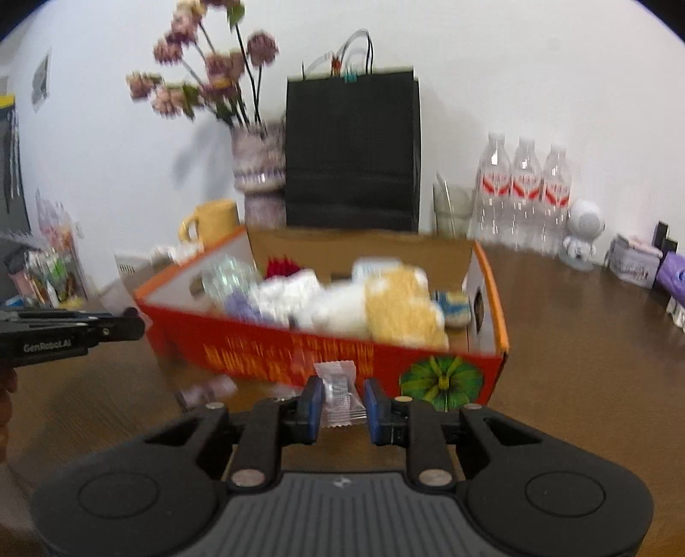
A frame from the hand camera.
Guess how far the point at (548, 132) is from the lens. No need to be exact.
Answer:
Approximately 0.46 meters.
Does the point at (544, 360) appear closer to the camera than the point at (147, 257) in this picture?
Answer:
Yep.
What's the depth to the point at (200, 445)? No need to be exact.
Answer:
Approximately 0.06 meters.
Which is nearest the camera out of the point at (582, 151) and the point at (174, 170)?
Answer:
The point at (582, 151).
